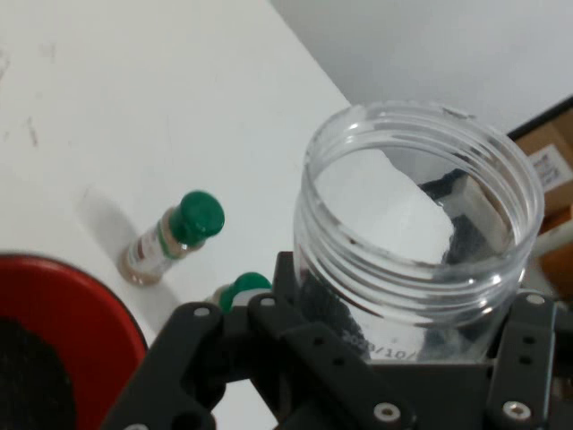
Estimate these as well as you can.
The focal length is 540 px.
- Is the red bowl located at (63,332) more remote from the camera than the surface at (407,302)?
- yes
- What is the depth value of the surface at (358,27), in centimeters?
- Somewhere near 101.0cm.
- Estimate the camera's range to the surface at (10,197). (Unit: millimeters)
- It's roughly 411mm from the lens.
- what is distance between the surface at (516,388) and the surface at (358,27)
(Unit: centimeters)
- Just about 98.8cm.
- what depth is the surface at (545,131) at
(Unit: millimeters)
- Looks like 1291mm.
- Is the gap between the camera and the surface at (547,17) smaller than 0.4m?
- no
